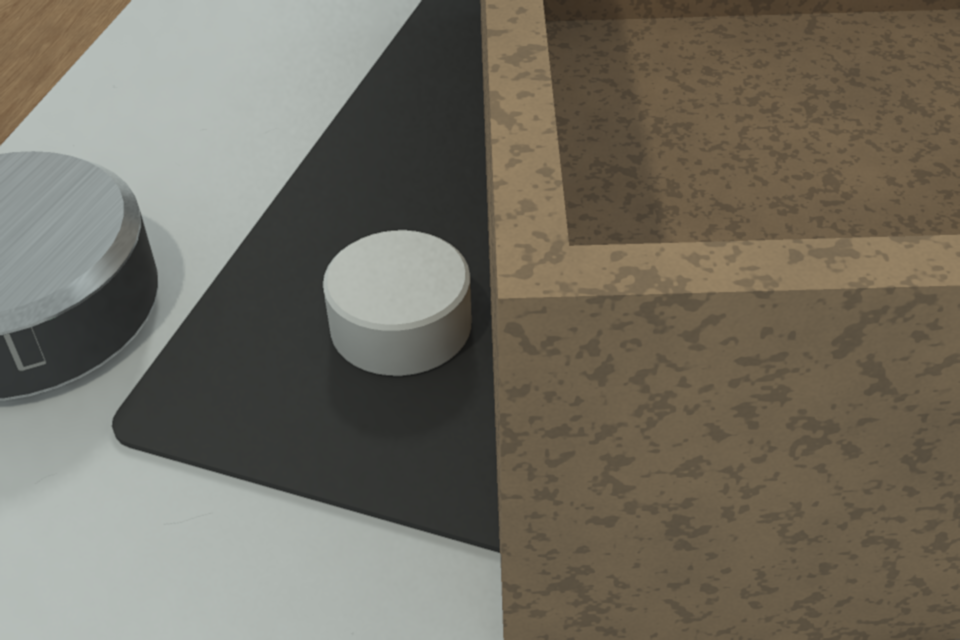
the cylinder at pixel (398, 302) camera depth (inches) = 14
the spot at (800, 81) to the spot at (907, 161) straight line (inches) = 2
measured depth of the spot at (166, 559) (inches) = 12
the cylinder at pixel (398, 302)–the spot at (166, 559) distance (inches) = 4
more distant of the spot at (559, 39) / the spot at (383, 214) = spot at (559, 39)
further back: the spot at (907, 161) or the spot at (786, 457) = spot at (907, 161)
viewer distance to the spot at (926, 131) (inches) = 17
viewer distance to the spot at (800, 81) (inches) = 18
